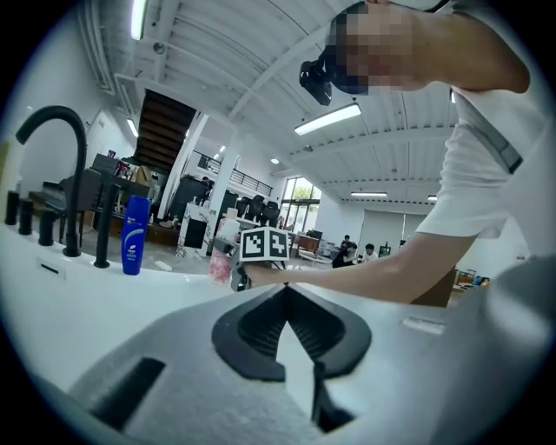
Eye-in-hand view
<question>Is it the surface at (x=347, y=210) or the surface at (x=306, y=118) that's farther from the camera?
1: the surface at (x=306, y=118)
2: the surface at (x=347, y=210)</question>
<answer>2</answer>
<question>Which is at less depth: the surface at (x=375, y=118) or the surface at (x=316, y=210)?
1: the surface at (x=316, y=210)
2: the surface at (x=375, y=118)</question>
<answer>2</answer>
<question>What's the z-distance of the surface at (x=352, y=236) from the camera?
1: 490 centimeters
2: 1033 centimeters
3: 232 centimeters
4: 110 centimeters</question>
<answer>1</answer>
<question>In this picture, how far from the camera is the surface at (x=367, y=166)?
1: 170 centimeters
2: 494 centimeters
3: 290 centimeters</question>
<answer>3</answer>
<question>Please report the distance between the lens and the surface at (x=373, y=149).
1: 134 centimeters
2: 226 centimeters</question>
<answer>2</answer>
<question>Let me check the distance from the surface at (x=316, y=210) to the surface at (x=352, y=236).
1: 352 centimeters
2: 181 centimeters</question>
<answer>2</answer>
